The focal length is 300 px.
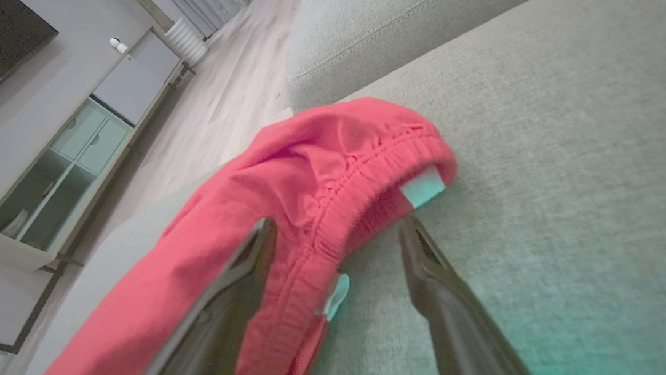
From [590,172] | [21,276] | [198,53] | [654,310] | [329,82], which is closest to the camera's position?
[654,310]

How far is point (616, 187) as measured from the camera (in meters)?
0.103

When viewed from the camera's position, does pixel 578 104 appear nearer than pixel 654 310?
No

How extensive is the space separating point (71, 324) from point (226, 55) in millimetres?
2552

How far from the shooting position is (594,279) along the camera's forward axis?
0.091m

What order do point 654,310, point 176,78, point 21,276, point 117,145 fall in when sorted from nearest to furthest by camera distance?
point 654,310 < point 21,276 < point 117,145 < point 176,78

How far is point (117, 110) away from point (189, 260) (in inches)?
98.19

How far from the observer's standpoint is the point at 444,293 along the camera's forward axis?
0.071 metres

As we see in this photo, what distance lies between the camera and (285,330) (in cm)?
11.2

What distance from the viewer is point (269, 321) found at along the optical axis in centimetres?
10.8

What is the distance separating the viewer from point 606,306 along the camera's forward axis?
86 millimetres

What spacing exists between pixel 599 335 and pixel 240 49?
2630 mm

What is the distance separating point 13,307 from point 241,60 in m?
1.976

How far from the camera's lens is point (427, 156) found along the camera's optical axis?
0.390 feet

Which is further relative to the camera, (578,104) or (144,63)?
(144,63)

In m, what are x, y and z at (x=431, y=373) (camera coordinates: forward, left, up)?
(0.101, -0.034, -0.064)

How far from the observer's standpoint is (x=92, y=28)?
2.477 m

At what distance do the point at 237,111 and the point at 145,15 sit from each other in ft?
7.601

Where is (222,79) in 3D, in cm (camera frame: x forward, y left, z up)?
(213.4, 76.9, 74.7)

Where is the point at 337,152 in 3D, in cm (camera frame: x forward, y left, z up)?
(13.1, -0.2, 1.5)

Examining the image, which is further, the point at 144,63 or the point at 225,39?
the point at 225,39

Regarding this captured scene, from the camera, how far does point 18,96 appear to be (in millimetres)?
1888

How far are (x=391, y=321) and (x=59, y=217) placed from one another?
2.257 meters
